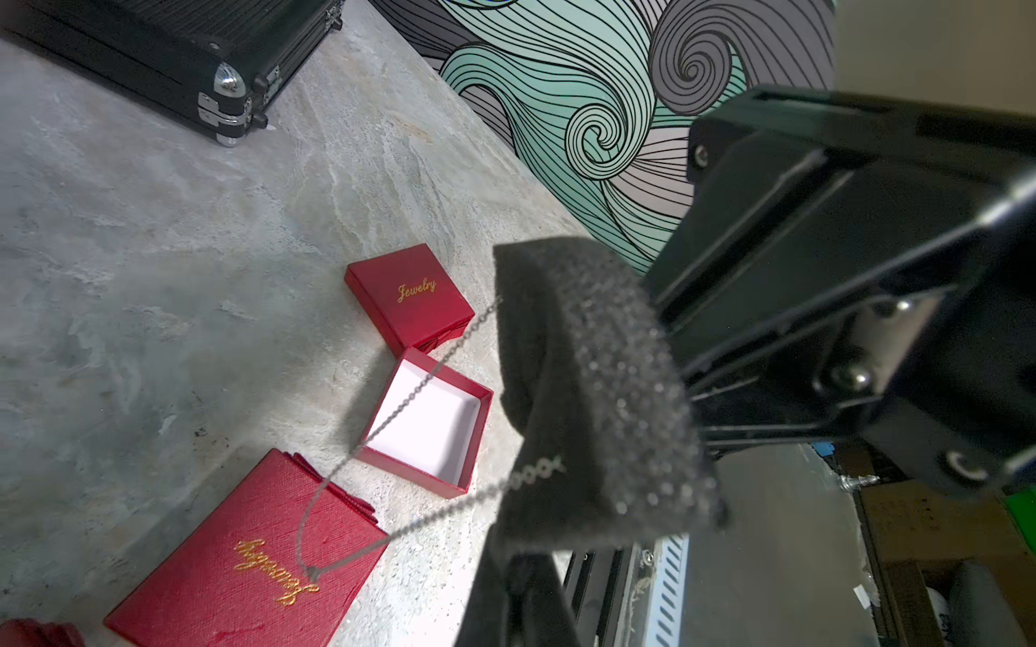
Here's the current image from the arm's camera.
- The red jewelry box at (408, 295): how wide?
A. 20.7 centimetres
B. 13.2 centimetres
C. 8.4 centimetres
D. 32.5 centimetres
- C. 8.4 centimetres
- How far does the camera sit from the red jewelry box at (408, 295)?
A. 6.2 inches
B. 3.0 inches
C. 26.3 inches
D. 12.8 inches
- D. 12.8 inches
